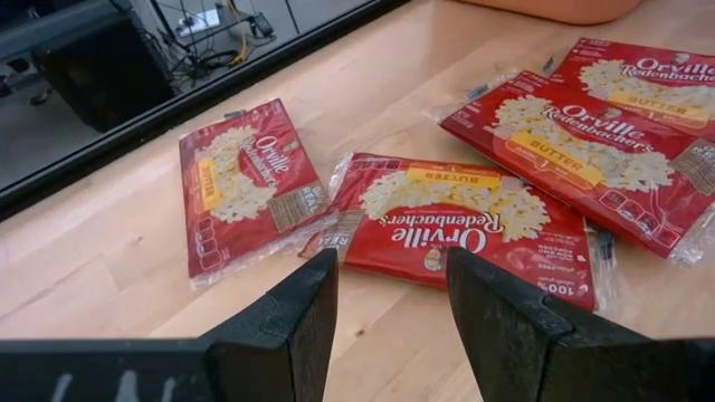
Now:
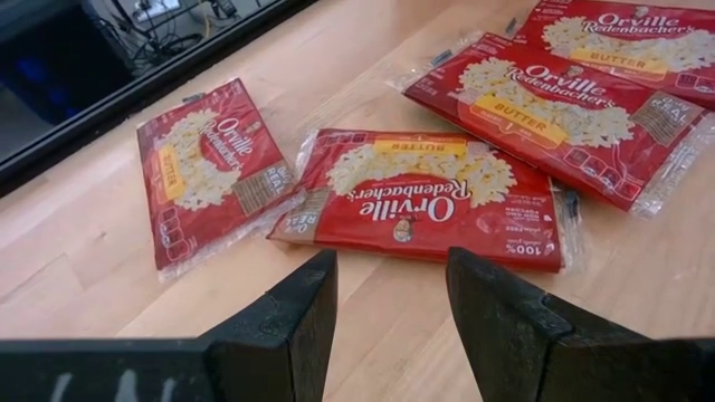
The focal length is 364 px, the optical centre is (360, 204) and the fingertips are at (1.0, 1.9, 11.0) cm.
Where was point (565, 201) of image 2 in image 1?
[600, 243]
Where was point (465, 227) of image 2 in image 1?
[496, 260]
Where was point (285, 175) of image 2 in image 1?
[319, 195]
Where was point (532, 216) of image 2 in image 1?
[565, 255]
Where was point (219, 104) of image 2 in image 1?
[259, 122]
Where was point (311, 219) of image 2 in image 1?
[343, 240]
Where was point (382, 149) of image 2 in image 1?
[416, 176]
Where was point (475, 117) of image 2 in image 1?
[510, 153]
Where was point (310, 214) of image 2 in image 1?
[342, 236]
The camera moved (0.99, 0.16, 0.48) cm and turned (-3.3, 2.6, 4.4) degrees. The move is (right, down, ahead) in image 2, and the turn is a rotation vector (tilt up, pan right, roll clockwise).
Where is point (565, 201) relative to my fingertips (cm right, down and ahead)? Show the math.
Same point in image 1: (600, 243)
Lens distortion: small
Without the rotation = (600, 243) rotated by (3.3, -2.6, -4.4) degrees = (578, 204)
Shift in x = 578 - 565 = 13 px
Pixels from centre = 578 - 360 = 218 px
Depth = (focal length * move right - pixels from centre * move ahead) / shift = (364 * 0.99 - 218 * 0.48) / 13 = (360.36 - 104.64) / 13 = 255.72 / 13 = 19.7 cm
Right of the camera ~ 11.3 cm
Down from the camera ~ -0.1 cm
Offset = (right, down, depth) - fingertips = (11.3, -0.1, 19.7) - (1.0, 1.9, 11.0) = (10.3, -2.0, 8.7) cm
If I closed now, would that point be between the fingertips? no
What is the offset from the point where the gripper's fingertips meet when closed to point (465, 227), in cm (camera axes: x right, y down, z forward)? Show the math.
Same point in image 1: (496, 260)
Lens distortion: small
Without the rotation = (496, 260) rotated by (3.3, -2.6, -4.4) degrees = (480, 228)
Shift in x = 480 - 465 = 15 px
Pixels from centre = 480 - 360 = 120 px
Depth = (focal length * move right - pixels from centre * move ahead) / shift = (364 * 0.99 - 120 * 0.48) / 15 = (360.36 - 57.6) / 15 = 302.76 / 15 = 20.2 cm
Right of the camera = (x - centre x) * depth / focal length = (465 - 360) * 20.2 / 364 = 5.8 cm
Down from the camera = (y - centre y) * depth / focal length = (227 - 204) * 20.2 / 364 = 1.3 cm
Offset = (right, down, depth) - fingertips = (5.8, 1.3, 20.2) - (1.0, 1.9, 11.0) = (4.8, -0.6, 9.2) cm
If I closed now, would that point be between the fingertips? no
